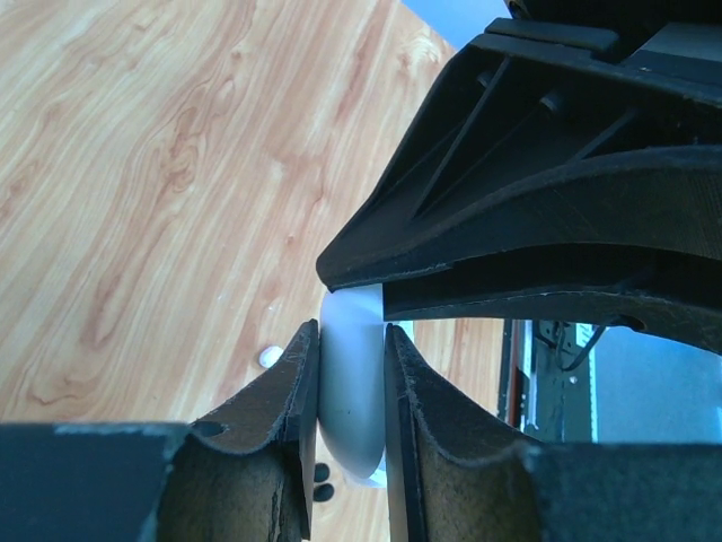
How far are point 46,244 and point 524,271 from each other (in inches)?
11.89

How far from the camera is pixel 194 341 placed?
0.339 meters

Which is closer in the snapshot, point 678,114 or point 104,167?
point 678,114

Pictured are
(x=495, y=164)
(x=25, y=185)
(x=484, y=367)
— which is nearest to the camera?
(x=495, y=164)

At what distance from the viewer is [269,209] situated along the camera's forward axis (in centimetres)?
41.2

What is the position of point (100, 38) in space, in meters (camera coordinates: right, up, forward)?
(-0.201, 0.179, 0.374)

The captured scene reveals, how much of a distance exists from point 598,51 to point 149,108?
0.363m

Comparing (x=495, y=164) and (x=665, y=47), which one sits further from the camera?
(x=495, y=164)

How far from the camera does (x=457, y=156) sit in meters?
0.123

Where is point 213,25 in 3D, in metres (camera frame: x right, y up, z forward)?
(-0.135, 0.224, 0.444)

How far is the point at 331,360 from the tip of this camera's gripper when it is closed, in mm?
15

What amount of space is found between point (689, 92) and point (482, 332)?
458 millimetres

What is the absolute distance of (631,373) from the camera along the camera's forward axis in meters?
0.661

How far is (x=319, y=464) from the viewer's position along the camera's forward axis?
352mm

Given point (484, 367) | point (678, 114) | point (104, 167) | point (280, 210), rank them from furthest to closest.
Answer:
point (484, 367) → point (280, 210) → point (104, 167) → point (678, 114)

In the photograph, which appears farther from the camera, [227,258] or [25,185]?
[227,258]

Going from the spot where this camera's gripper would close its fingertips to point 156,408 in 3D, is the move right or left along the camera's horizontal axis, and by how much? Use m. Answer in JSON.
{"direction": "left", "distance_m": 0.129}

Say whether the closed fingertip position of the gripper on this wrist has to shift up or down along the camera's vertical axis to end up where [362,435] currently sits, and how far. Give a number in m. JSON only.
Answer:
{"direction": "down", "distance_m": 0.025}

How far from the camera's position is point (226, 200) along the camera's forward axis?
0.390 m

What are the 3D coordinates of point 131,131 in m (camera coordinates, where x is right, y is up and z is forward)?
(-0.172, 0.104, 0.364)

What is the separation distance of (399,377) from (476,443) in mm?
38

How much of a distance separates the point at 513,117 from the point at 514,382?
452 mm

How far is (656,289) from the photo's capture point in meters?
0.100

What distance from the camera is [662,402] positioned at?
685 mm

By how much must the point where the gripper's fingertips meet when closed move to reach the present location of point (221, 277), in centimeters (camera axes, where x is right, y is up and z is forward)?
(-10.3, 1.4, 21.8)

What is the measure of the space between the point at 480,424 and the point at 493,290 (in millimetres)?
54

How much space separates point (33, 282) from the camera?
29.4cm
